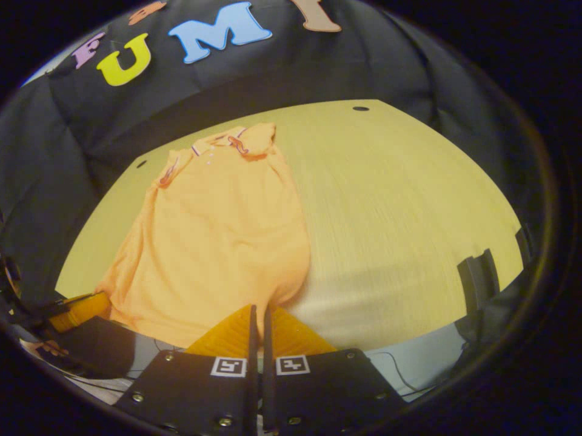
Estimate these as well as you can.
depth to point (412, 275) = 16.8 cm
which farther point (322, 219) or point (378, 326) = point (322, 219)
point (117, 227) depth value = 30.5 cm
less depth (point (345, 264) vs point (398, 192)) = point (345, 264)
point (398, 192) distance from point (322, 219) = 12.4 cm
point (270, 240) z-depth = 22.2 cm
straight-line distance point (412, 275) to point (345, 264) = 7.9 cm
